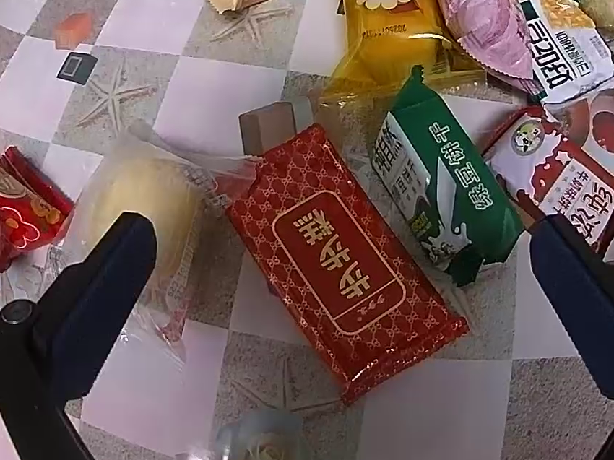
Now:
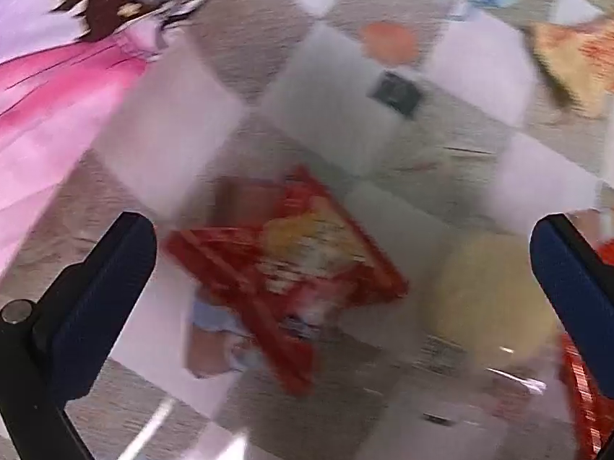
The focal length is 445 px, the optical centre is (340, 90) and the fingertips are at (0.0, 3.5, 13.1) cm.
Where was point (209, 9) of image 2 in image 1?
out of view
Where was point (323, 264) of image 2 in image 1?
out of view
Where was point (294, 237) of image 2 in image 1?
out of view
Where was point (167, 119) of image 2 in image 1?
out of view
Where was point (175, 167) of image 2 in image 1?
out of view
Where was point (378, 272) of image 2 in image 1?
[37, 206]
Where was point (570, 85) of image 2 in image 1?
out of view
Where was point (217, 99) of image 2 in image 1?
out of view
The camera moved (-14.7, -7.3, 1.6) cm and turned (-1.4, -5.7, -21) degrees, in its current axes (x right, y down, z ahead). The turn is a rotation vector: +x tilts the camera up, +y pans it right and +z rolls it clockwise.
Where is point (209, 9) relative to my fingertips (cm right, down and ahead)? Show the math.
In image 1: out of view, so can't triangulate
Depth by eye ≈ 19.6 cm
Right of the camera ≈ -6.0 cm
Down from the camera ≈ -3.7 cm
Offset = (right, down, depth) - fingertips = (-6.0, -3.7, 19.6) - (0.0, 3.5, 13.1) = (-6.0, -7.2, 6.5) cm
Between the fingers? no
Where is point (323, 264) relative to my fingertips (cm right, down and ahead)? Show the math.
In image 1: out of view, so can't triangulate
Depth by eye ≈ 13.9 cm
Right of the camera ≈ -0.6 cm
Down from the camera ≈ 5.7 cm
Offset = (right, down, depth) - fingertips = (-0.6, 5.7, 13.9) - (0.0, 3.5, 13.1) = (-0.6, 2.2, 0.8) cm
Between the fingers? no
